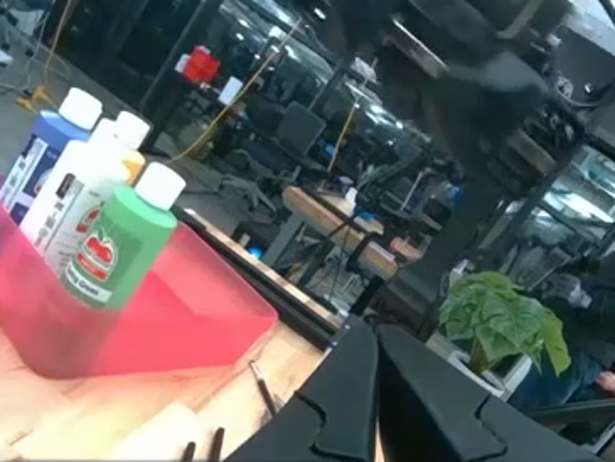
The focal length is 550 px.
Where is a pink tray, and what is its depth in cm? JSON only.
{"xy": [181, 326], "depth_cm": 45.0}
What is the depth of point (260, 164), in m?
4.280
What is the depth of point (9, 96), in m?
4.066
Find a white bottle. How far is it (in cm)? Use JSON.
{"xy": [90, 172], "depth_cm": 39.1}
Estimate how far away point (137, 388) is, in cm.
43.7
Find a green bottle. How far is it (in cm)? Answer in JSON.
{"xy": [132, 230], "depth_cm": 36.7}
